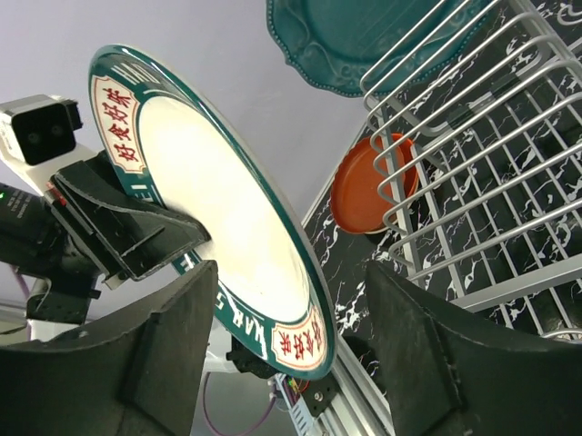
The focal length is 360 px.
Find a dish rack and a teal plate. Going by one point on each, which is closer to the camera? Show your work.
Dish rack: at (516, 213), depth: about 42.4 cm
Teal plate: at (178, 158), depth: about 21.0 cm
Depths: 21.0 < 42.4
Closer to the camera: teal plate
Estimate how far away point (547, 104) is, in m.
0.441
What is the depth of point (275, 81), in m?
0.712
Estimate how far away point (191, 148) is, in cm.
19.3
